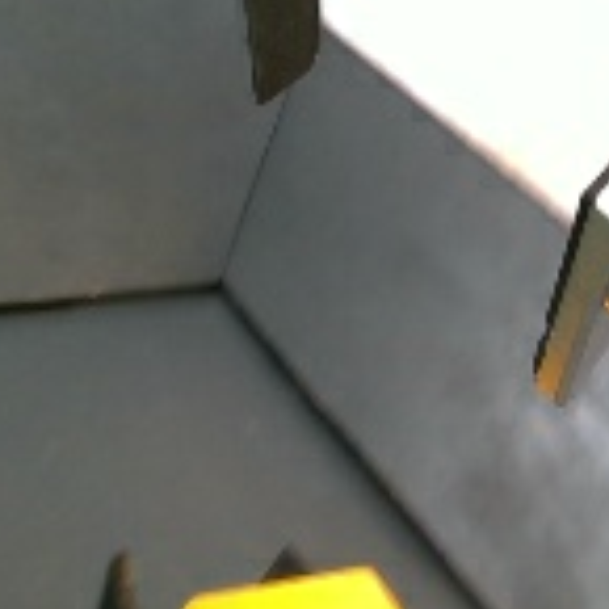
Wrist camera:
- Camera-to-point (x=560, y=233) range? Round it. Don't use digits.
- Eighteen inches.
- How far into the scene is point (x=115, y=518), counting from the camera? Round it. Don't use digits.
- Thirteen inches.
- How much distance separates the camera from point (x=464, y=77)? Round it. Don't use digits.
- Twenty-five inches.
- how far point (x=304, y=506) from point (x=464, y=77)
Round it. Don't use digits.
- Fifteen inches.
